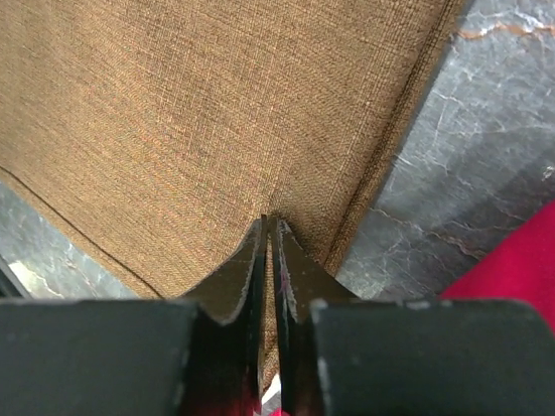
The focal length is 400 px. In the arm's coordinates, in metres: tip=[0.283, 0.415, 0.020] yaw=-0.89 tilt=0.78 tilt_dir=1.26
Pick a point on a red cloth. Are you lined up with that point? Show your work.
Red cloth: at (546, 265)
Spot straight below the gripper: (272, 228)
Offset right in the image ≈ 0.085 m
Offset up in the image ≈ 0.011 m, after correcting for the viewing angle (in raw pixels, the point is below the landing spot)
Image right, in the arm's axes = (cos(yaw), sin(yaw)) = (cos(-0.89), sin(-0.89)) = (0.629, -0.777)
Image up, in the arm's axes = (-sin(yaw), cos(yaw)) = (0.777, 0.629)
Move = offset right × image right + offset up × image up = 0.085 × (0.629, -0.777) + 0.011 × (0.777, 0.629) = (0.062, -0.059) m
Goal = tip + move = (0.283, 0.415) + (0.062, -0.059) = (0.345, 0.356) m
Length of the move = √(0.062² + (-0.059)²) = 0.086 m
Lined up (within 0.02 m)? 0.086 ≥ 0.02, so no
